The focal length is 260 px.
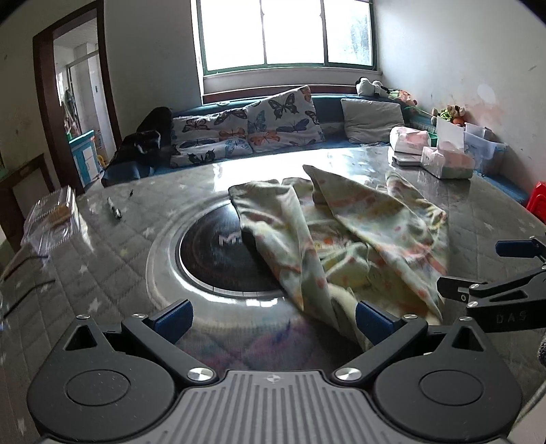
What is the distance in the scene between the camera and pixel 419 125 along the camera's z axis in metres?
1.851

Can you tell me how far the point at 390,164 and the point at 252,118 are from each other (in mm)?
1487

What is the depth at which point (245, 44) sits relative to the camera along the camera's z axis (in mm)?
2142

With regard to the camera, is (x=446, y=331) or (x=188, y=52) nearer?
(x=446, y=331)

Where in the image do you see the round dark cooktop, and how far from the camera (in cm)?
(222, 257), 32.4 cm

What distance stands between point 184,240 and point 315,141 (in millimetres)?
1758

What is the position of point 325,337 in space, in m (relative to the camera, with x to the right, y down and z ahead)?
(0.045, 0.088, 0.214)

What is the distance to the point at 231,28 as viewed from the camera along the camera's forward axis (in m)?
2.000

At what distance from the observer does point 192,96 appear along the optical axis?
5.850 ft

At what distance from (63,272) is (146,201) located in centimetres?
23.5

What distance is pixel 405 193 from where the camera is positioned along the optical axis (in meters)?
0.386

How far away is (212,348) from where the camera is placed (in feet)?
0.695

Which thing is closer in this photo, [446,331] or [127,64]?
[446,331]

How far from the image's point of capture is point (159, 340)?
0.077 m

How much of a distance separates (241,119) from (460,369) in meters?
1.973

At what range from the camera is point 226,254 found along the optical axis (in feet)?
1.071

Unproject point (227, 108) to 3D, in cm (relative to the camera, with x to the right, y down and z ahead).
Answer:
(-38.3, -104.5, 180.0)

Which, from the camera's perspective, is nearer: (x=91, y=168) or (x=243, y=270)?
(x=243, y=270)
